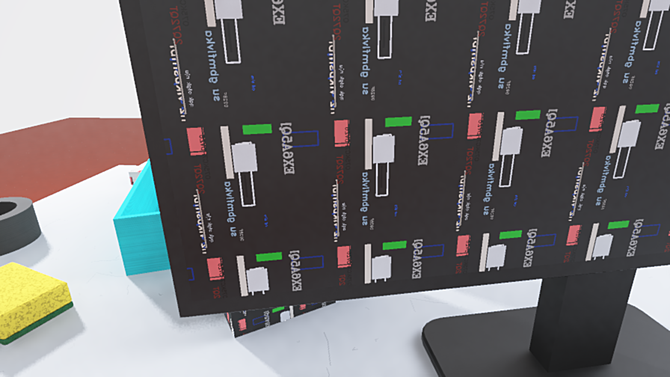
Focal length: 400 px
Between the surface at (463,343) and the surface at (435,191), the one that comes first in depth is the surface at (435,191).
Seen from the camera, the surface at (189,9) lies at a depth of 18.4 centimetres.
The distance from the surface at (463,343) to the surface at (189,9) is 32.5 centimetres.
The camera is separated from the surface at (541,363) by 32.3 centimetres.
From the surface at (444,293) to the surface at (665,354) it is 18.6 centimetres.
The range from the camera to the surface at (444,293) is 43.2 centimetres.
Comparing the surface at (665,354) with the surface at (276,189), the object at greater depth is the surface at (665,354).
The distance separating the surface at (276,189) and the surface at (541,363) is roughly 26.4 centimetres.
